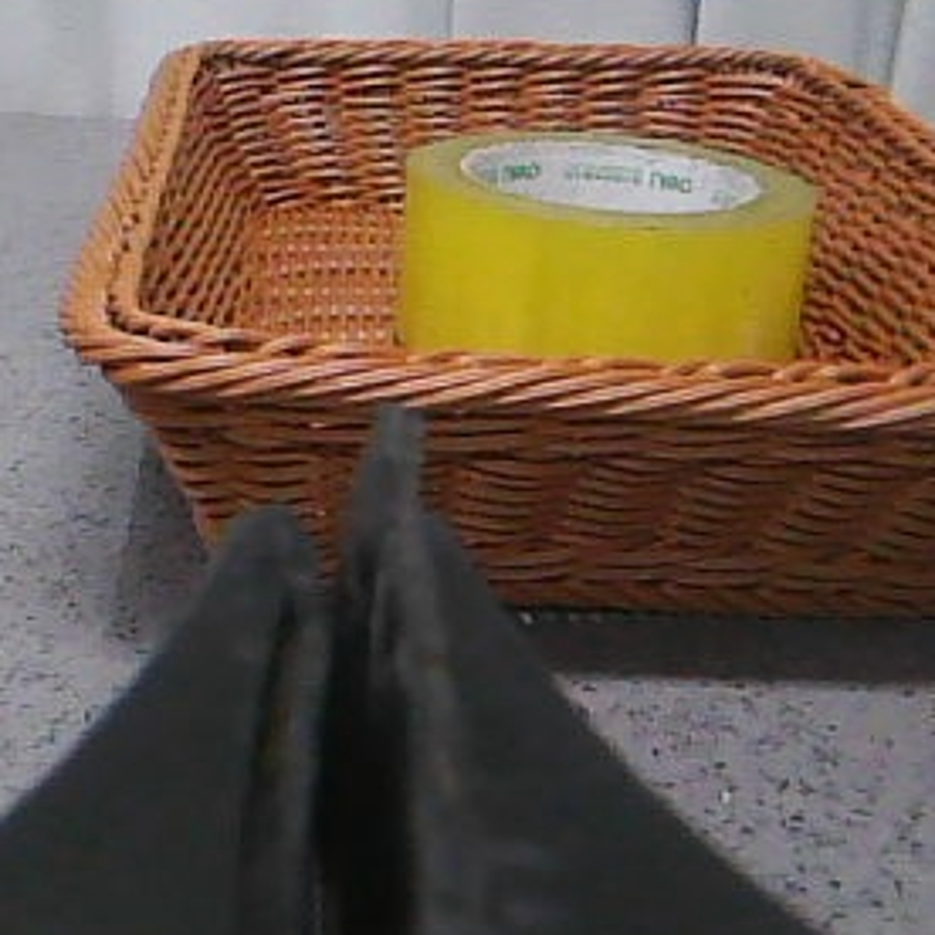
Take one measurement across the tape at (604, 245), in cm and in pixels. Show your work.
Real size ≈ 10.8 cm
Opposite edges: (399, 238), (812, 256)
Apparent size = sqrt((812 - 399)^2 + (256 - 238)^2) = 413 px
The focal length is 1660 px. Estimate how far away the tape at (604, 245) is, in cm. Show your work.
Distance = focal length * real size / apparent size = 1660 * 10.8 / 413 = 43.4 cm
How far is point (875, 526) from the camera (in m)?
0.330
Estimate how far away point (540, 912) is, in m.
0.065
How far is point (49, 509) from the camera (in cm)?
38.9
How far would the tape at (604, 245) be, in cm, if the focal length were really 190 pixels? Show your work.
Distance = focal length * real size / apparent size = 190 * 10.8 / 413 = 5.0 cm
